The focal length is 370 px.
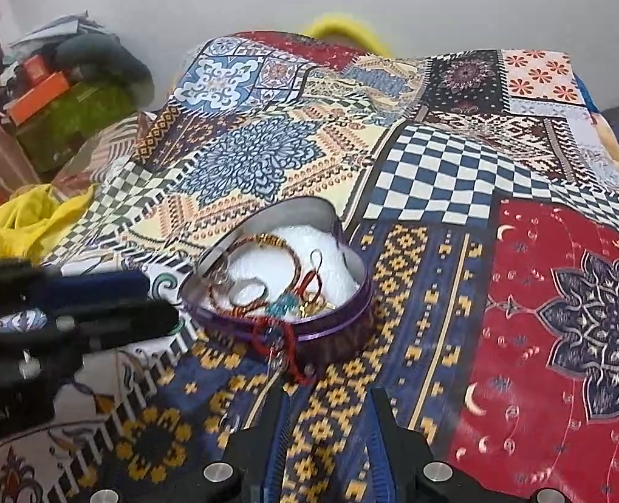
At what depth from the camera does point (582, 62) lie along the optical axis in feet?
3.109

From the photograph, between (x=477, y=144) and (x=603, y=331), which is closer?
(x=603, y=331)

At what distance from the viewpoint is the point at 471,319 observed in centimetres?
17.2

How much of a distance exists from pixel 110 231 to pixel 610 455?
350 mm

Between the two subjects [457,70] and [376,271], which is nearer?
[376,271]

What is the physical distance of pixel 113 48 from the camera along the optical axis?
4.393 feet

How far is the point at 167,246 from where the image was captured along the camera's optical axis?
0.840 feet

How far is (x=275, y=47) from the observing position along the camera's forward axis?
0.621 meters

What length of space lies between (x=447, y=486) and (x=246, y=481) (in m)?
0.045

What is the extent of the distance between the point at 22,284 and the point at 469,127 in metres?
0.508

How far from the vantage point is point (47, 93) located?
1.170 metres

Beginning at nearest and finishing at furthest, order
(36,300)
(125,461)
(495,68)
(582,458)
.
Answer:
1. (582,458)
2. (36,300)
3. (125,461)
4. (495,68)

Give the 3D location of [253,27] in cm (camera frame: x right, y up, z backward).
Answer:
(-22.1, 89.2, -128.3)

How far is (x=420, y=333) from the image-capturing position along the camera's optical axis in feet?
0.576

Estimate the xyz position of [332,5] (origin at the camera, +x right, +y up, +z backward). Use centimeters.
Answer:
(7.4, 89.9, -114.8)

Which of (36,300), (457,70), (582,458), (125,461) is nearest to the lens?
(582,458)

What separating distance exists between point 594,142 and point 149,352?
539mm

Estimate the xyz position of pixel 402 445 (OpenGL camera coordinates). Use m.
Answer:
(0.024, -0.049, -0.084)

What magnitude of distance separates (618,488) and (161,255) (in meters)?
0.292

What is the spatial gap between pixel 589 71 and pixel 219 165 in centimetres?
137.7

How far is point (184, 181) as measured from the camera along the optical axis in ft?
1.074

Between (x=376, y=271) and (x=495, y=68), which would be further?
(x=495, y=68)

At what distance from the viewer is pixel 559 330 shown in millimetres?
152
